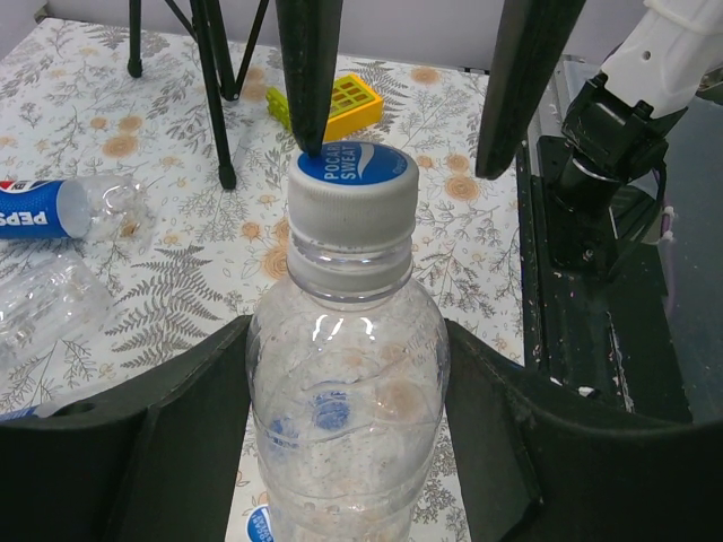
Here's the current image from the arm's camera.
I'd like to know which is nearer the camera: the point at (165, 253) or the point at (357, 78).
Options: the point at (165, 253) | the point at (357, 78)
the point at (165, 253)
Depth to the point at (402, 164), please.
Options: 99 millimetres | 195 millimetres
99 millimetres
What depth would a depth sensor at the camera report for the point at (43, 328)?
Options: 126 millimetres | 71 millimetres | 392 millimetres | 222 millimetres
392 millimetres
